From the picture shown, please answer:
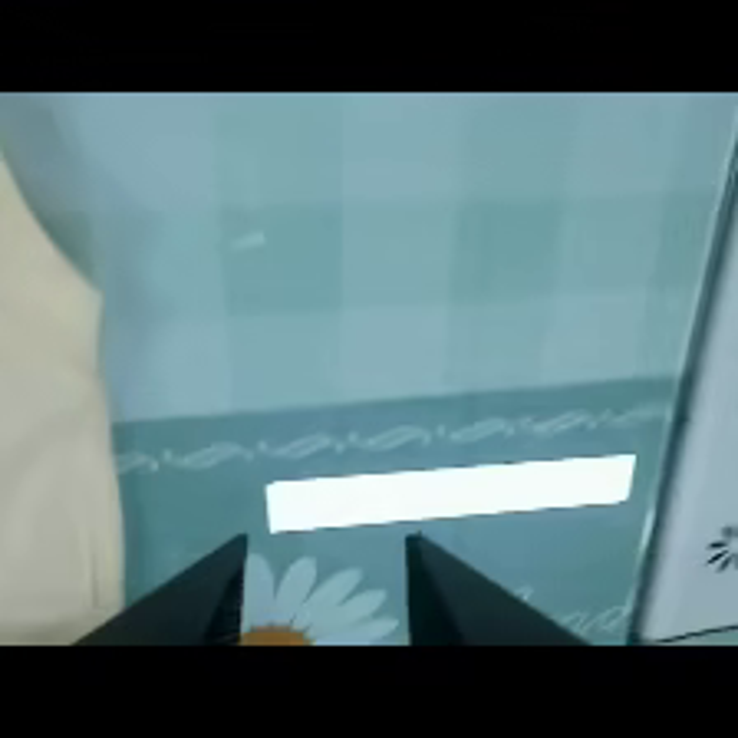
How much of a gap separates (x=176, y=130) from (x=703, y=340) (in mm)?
218

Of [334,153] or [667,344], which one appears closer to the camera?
[334,153]

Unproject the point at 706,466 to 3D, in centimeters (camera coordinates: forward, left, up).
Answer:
(33.5, -17.1, -2.4)

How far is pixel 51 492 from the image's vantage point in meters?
0.287

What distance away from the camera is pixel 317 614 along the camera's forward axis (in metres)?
0.342

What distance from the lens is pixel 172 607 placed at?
5.71 inches

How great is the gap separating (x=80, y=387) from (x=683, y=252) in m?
0.229

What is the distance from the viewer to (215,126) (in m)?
0.235

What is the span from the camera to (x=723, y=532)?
0.358 meters

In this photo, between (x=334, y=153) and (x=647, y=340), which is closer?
(x=334, y=153)

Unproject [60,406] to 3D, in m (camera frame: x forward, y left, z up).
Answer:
(0.270, 0.093, 0.001)

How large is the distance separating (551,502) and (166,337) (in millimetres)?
182

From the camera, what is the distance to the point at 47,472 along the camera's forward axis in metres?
0.282

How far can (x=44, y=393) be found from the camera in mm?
267

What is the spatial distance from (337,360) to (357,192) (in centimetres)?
6.1

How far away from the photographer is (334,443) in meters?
0.297

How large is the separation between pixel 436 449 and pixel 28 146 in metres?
0.183

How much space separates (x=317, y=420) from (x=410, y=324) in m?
0.051

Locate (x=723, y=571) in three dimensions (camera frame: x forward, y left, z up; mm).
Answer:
(371, -197, -79)

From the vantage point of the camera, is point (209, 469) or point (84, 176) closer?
point (84, 176)

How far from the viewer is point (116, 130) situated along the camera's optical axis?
230 mm
